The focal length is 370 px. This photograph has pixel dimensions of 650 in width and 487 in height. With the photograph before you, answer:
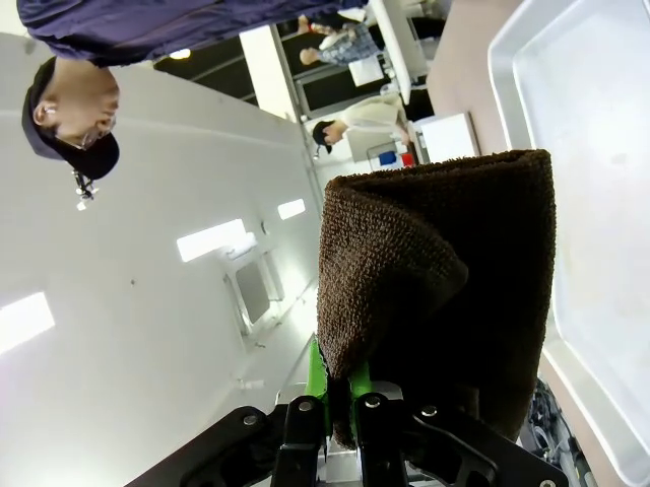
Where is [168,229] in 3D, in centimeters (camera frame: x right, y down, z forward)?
(-114.5, -15.6, 254.6)

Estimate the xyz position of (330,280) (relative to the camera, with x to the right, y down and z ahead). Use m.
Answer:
(0.002, 0.010, 0.120)

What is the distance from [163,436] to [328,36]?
4343 mm

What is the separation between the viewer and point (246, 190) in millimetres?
3909

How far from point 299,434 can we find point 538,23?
0.32 m

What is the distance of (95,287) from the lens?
180.0 cm

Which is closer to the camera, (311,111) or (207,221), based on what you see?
(207,221)

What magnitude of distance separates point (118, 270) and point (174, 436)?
110.4cm

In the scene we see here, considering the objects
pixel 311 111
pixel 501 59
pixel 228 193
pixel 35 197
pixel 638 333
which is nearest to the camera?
pixel 638 333

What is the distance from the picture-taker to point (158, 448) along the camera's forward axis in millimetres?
1867

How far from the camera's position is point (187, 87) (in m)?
3.21

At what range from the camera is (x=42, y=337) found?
4.539ft

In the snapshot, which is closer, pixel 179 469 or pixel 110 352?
pixel 179 469

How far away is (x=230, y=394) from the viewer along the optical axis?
2684mm

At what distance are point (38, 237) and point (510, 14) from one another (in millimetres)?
2038

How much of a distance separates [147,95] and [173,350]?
2007mm

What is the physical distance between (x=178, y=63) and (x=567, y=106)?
695.3 centimetres

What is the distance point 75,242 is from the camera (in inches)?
67.82

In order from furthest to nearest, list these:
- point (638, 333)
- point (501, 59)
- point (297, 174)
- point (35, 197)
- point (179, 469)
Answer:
point (297, 174), point (35, 197), point (501, 59), point (638, 333), point (179, 469)

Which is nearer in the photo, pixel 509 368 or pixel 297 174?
pixel 509 368

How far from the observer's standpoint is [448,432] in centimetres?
8.4

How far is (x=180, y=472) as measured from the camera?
0.242 ft

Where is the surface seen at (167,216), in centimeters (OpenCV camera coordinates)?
(-116.6, -25.5, 256.8)
